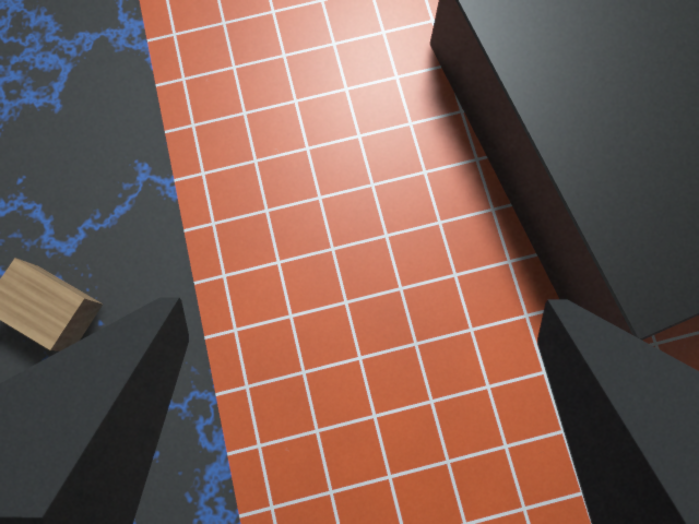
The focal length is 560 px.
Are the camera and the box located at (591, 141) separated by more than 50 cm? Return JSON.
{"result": false}
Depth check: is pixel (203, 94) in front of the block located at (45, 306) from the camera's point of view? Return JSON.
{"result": false}
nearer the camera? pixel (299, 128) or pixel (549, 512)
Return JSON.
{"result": "pixel (549, 512)"}
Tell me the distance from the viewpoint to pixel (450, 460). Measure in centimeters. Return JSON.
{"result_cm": 23.1}
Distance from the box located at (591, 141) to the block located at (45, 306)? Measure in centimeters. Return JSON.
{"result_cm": 22.6}
